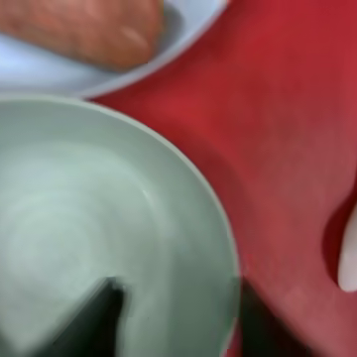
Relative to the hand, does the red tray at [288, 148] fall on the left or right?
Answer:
Right.
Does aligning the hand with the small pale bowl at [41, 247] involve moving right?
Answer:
No.
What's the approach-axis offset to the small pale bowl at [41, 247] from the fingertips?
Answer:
Approximately 3.4 cm.
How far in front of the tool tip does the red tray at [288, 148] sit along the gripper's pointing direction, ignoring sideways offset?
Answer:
Approximately 8.0 cm.
